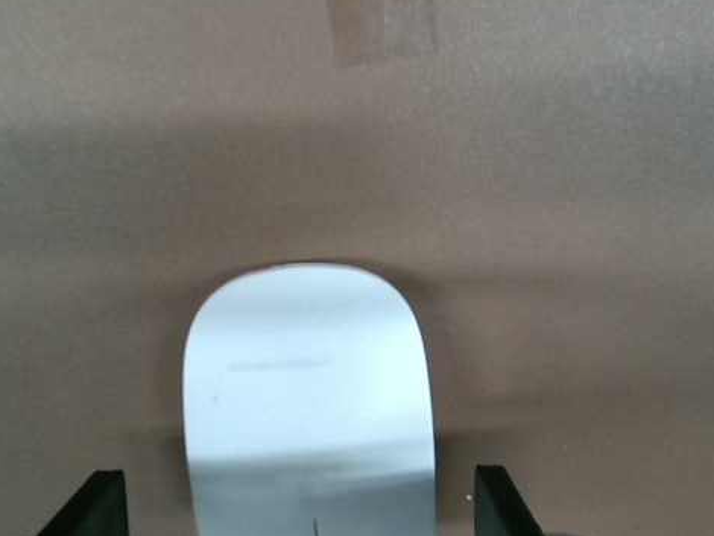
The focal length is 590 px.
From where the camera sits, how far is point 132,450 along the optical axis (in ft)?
0.51

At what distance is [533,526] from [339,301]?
0.06 m

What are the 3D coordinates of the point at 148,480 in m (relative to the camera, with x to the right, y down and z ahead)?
(-0.056, 0.057, 0.157)

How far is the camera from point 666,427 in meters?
0.16

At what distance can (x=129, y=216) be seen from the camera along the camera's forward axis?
0.14 m

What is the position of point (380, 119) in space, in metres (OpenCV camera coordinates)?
(0.005, -0.034, 0.135)

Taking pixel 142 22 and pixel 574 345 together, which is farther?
pixel 574 345

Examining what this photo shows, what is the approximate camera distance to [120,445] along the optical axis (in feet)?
0.50

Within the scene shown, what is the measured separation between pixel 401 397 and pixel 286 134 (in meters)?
0.07

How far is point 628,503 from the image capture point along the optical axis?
0.17m

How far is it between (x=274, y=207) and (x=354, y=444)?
61 millimetres

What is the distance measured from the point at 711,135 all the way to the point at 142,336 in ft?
0.48

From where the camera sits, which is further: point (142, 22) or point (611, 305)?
point (611, 305)

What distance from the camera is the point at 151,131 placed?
133mm

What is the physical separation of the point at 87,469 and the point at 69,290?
0.164 feet

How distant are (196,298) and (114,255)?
22 mm

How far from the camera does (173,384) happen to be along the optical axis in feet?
0.49

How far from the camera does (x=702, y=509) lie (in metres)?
0.17

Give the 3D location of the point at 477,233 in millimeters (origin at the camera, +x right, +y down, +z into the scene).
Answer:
(29, -8, 143)

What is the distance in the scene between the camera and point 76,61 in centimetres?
12.8
